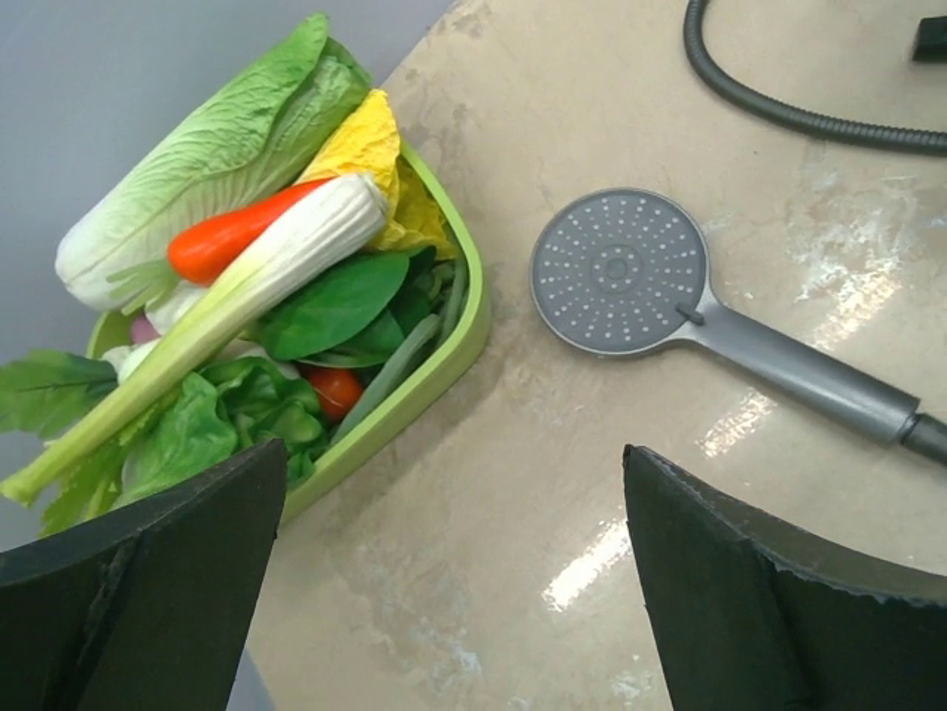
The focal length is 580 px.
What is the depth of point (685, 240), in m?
0.376
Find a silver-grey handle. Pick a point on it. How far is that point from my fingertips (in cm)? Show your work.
Where the fingertips would meet: at (450, 455), depth ~ 14.8 cm
Silver-grey handle: at (820, 381), depth ~ 32.1 cm
Forward = object depth - fingertip depth = 32.1 - 14.8 = 17.3 cm
Right of the fingertips ~ 19.8 cm
Down from the fingertips ~ -1.2 cm
Straight-line distance = sqrt(forward**2 + right**2 + down**2) = sqrt(17.3**2 + 19.8**2 + (-1.2)**2) = 26.3 cm
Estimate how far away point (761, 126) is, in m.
0.402
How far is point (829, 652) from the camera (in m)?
0.061
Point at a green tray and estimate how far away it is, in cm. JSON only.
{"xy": [462, 348], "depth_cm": 38.3}
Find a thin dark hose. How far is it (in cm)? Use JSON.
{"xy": [796, 119], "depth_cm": 38.5}
